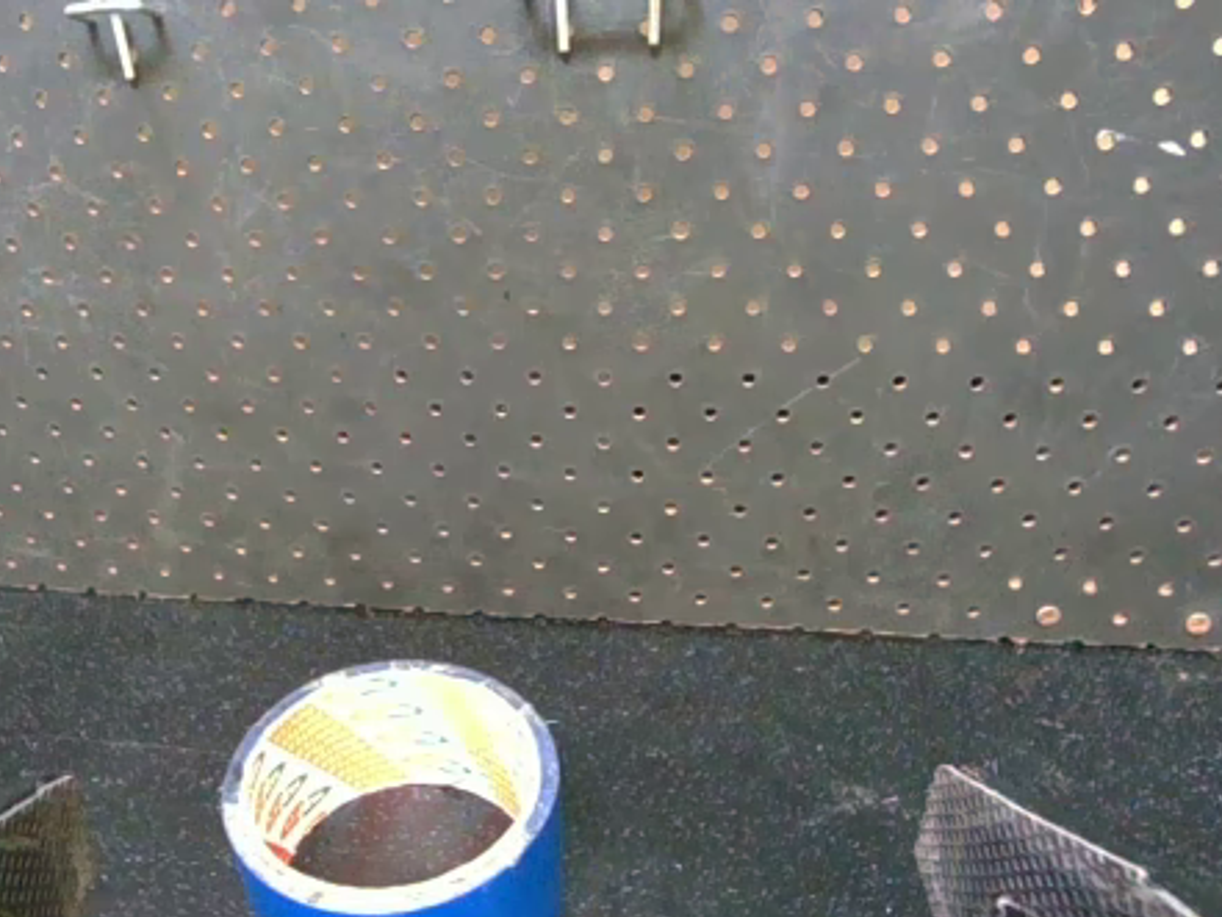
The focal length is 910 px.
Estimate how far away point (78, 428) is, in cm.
38.2
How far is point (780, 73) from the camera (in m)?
0.284
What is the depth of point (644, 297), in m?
0.319
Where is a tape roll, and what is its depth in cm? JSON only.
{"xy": [394, 763], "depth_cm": 29.8}
